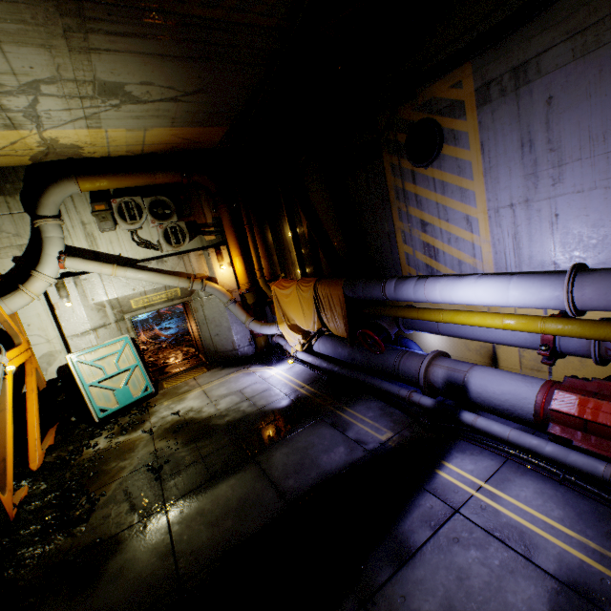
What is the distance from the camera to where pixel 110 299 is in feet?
29.9

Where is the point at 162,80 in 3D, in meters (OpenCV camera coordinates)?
(-2.81, -4.42, 6.01)

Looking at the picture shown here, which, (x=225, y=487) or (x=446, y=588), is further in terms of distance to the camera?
(x=225, y=487)

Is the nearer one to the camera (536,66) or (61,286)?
(536,66)

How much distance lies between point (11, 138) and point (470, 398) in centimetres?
1078

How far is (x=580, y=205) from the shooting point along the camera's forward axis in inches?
165

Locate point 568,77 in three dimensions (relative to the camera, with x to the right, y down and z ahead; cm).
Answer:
(337, -292, 392)

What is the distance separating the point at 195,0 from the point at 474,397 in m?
7.35

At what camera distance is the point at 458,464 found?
14.1ft

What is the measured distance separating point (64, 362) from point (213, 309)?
447 cm

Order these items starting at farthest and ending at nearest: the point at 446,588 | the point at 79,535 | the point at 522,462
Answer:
the point at 79,535
the point at 522,462
the point at 446,588

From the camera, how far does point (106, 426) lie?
8023mm

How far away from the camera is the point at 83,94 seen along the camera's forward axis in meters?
5.85

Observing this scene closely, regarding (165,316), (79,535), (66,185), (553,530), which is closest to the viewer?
(553,530)

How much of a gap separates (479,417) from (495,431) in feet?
1.01

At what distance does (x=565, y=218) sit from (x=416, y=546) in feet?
15.5

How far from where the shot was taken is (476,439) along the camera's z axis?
459 centimetres

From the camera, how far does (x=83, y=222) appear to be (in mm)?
8922

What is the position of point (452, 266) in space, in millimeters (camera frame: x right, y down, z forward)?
(2921, -766, 6051)

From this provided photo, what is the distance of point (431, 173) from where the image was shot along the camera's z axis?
5.85m

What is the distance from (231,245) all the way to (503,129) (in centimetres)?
817

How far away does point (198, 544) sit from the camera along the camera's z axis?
13.2 feet
